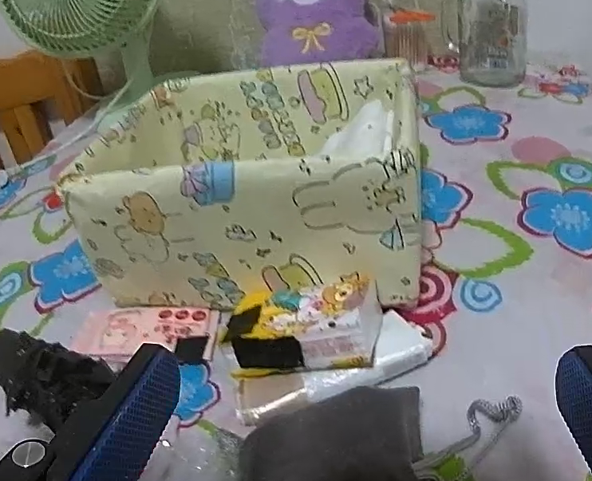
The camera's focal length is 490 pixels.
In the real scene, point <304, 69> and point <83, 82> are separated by 51.1 cm, point to point.
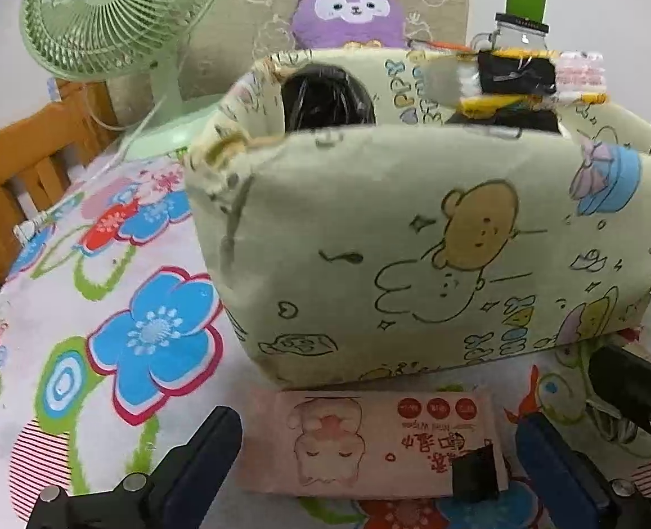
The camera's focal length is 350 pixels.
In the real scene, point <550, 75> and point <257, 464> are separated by 18.1 cm, point to point.
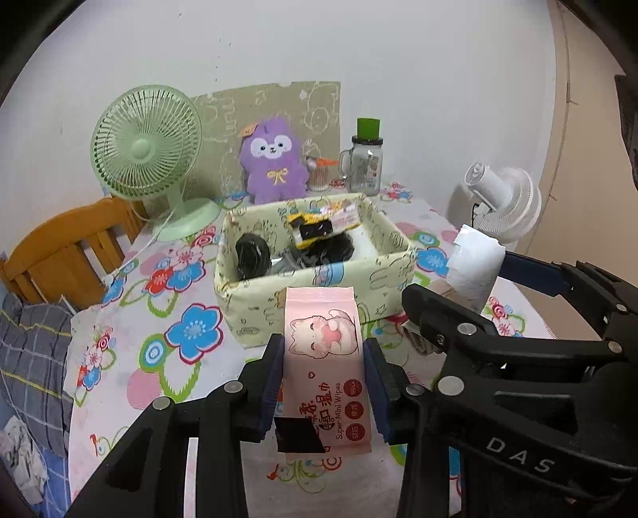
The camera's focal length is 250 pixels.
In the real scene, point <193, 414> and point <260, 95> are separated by 62.5 cm, point to point.
